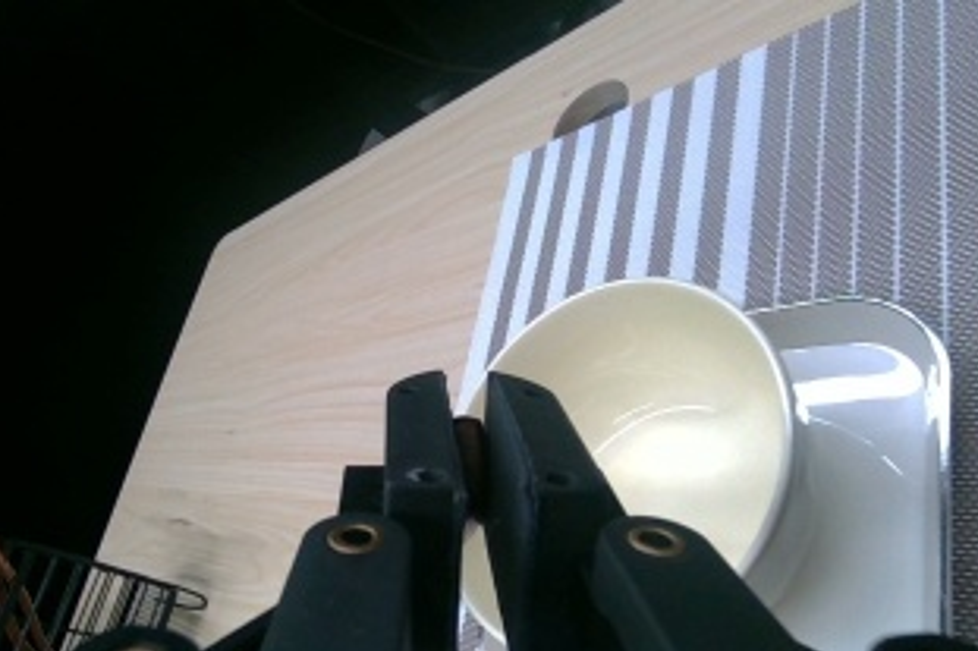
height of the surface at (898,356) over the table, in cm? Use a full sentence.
Measured up from the table, the surface at (898,356) is at 0.0 centimetres.

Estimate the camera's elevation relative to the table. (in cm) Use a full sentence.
The lens's height over the table is 22.8 centimetres.

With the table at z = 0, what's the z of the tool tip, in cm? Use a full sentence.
The fingertips are 15.8 centimetres off the table.

